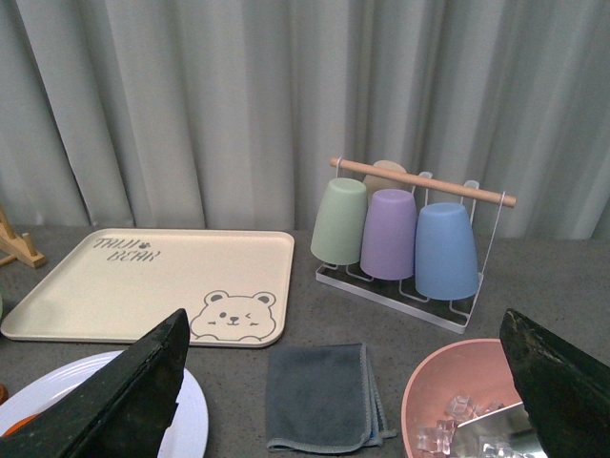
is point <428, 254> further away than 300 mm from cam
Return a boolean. true
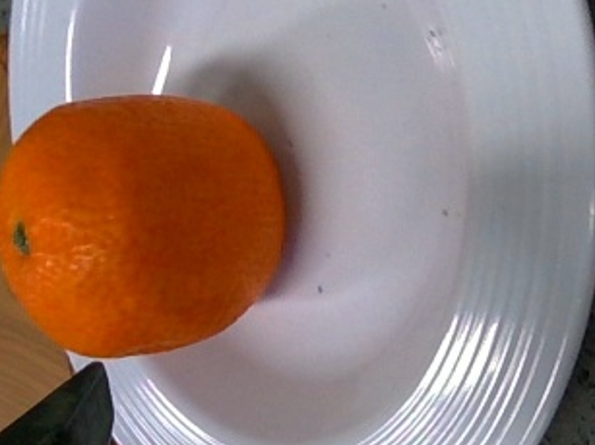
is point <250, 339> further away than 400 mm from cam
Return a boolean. false
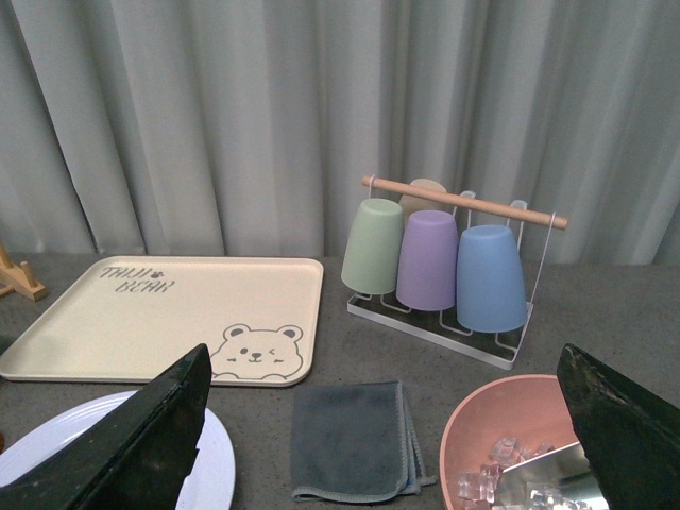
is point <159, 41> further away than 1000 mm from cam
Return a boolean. false
